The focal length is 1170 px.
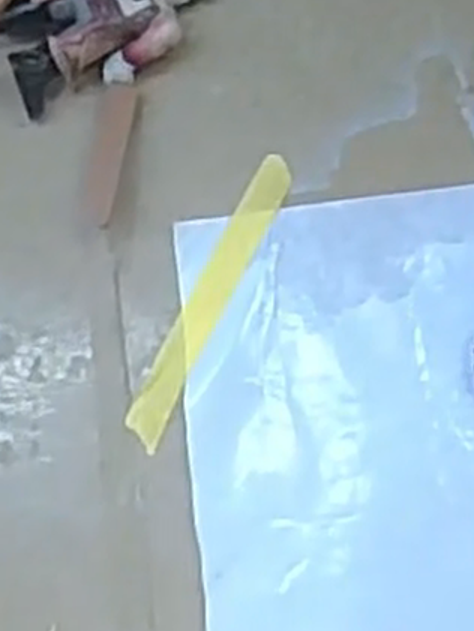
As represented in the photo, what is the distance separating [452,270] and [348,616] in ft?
0.301

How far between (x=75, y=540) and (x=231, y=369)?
5.8cm

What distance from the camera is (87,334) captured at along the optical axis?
0.318 m

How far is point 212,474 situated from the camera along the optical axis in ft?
0.999

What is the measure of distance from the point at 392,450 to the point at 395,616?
41mm

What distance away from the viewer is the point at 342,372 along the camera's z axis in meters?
0.310

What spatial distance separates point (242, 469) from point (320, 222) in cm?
6.8

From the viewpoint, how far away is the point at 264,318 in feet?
1.025

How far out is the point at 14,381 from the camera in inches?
12.51

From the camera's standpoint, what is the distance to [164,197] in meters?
0.320

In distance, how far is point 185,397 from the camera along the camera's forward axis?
31.0 cm

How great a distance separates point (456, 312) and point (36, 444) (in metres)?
0.115

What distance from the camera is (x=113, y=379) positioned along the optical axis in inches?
12.41

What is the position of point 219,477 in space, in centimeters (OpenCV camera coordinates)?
(-0.4, 4.0, 30.4)

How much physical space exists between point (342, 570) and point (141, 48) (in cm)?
14.7

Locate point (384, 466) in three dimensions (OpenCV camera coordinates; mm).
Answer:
(38, 39, 306)

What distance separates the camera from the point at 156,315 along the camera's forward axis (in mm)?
316

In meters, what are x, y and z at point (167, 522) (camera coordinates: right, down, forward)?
(-0.017, 0.052, 0.307)
